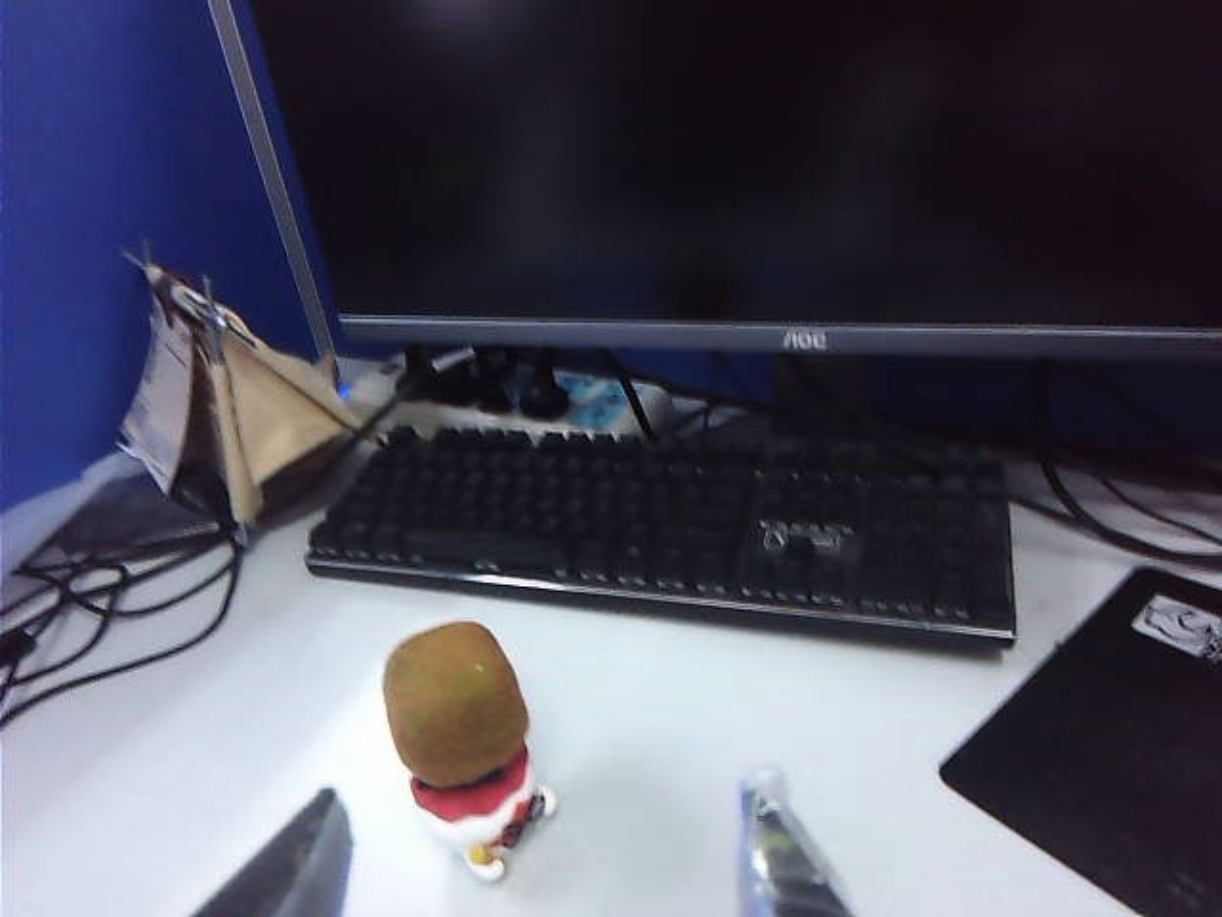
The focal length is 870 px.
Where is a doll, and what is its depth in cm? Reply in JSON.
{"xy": [455, 707], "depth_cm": 33.9}
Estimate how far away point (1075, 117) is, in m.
0.399
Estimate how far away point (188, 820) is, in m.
0.428
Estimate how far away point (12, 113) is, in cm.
58.2
